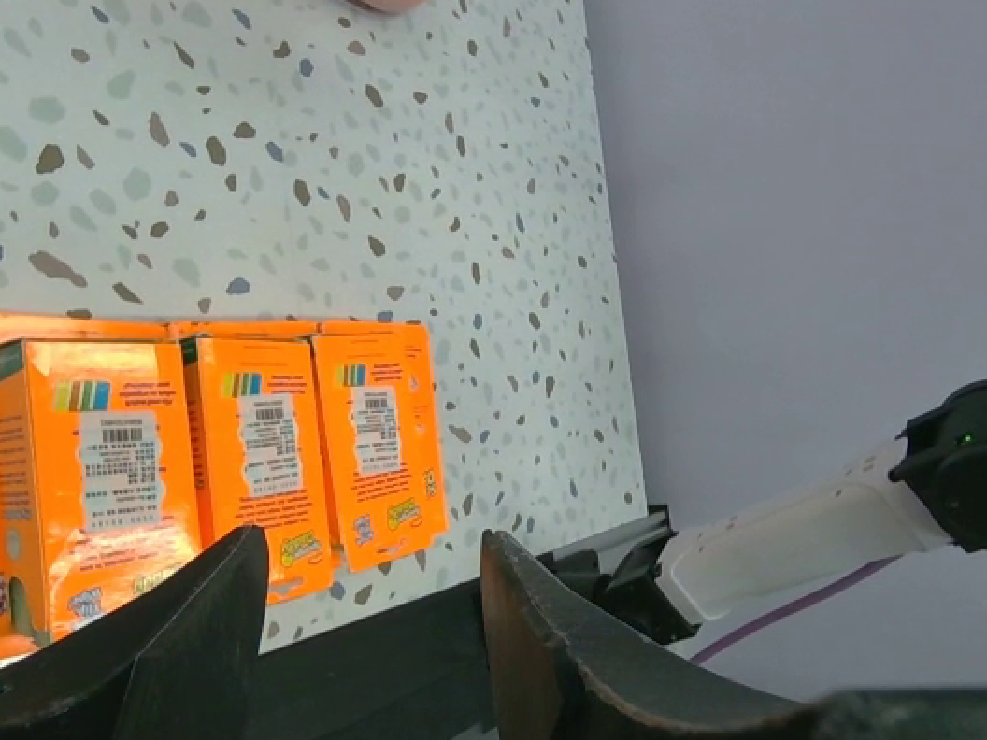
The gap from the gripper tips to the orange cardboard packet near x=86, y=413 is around 0.196 m.
